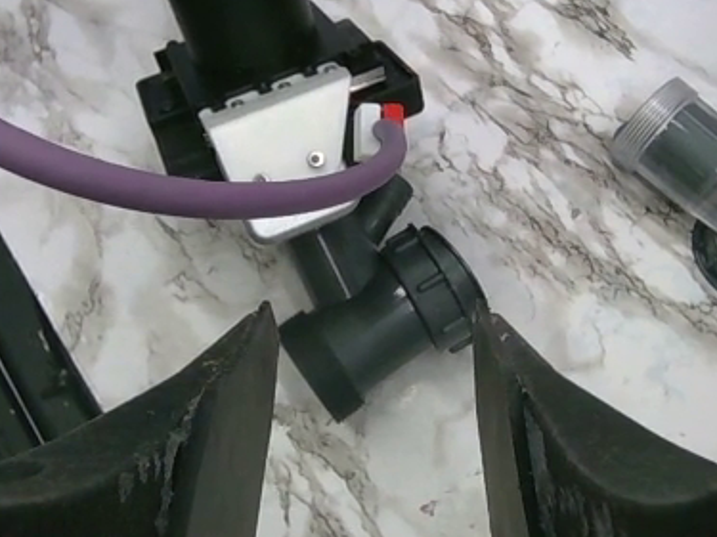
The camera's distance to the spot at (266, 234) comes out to 29 cm.
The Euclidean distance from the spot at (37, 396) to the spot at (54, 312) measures 5 cm.
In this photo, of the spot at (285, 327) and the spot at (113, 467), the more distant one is the spot at (285, 327).
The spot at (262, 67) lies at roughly 31 cm from the camera.
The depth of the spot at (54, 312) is 42 cm.
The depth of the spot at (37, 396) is 41 cm.
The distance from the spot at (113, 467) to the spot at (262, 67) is 25 cm.
